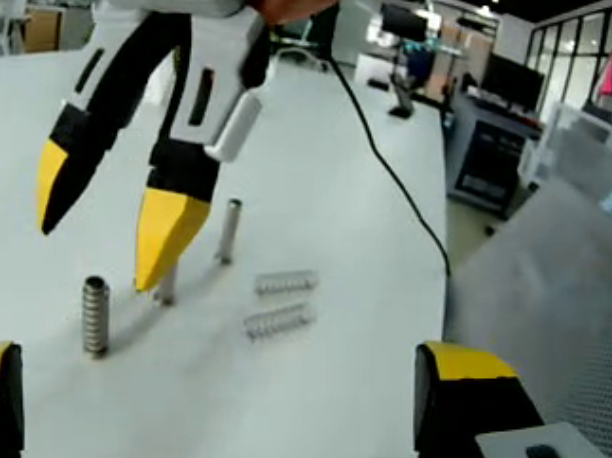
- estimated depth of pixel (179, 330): 26.1 cm
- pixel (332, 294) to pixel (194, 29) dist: 25.6 cm
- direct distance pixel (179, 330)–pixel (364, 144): 64.7 cm
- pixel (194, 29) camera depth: 14.8 cm
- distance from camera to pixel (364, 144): 82.2 cm
